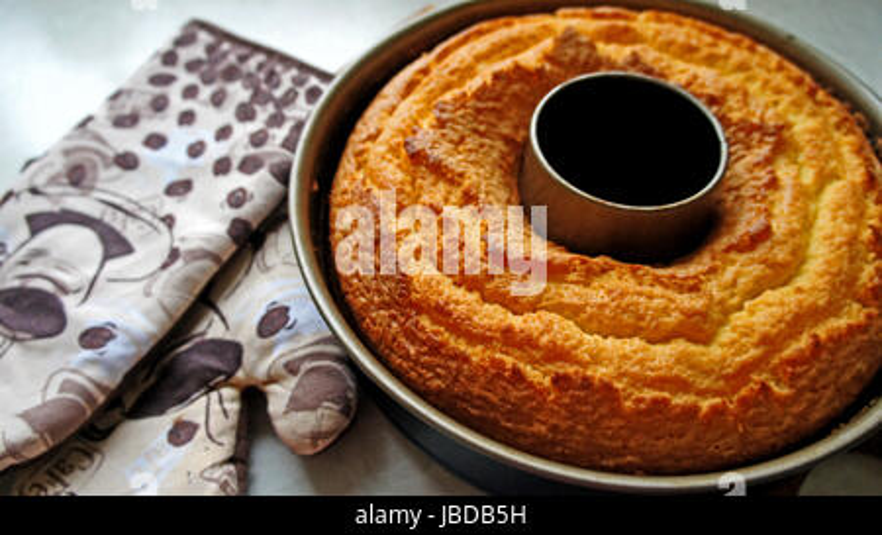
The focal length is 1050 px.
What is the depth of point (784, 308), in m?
0.40
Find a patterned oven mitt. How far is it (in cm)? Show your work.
Pixel: (206, 390)
Endpoints: (18, 492), (316, 312)
Span in the image = sqrt((316 - 18)**2 + (492 - 312)**2) = 348 px
Physical span ~ 15.0 cm
Depth = focal length * physical span / span in the image = 1050 * 15.0 / 348 = 45.3 cm
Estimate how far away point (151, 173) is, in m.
0.52
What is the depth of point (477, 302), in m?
0.40
